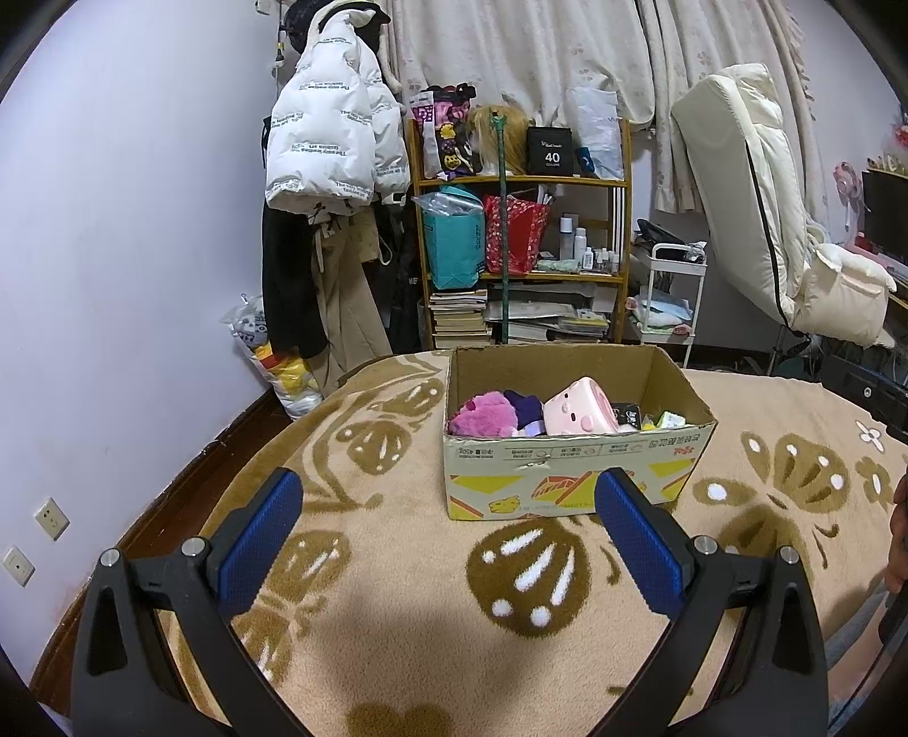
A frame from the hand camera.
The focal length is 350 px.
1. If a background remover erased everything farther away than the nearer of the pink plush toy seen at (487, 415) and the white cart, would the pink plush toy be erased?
no
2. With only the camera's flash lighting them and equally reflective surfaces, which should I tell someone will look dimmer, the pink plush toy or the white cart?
the white cart
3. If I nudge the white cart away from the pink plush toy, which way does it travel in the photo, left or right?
right
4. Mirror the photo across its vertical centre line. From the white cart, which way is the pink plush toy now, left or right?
right
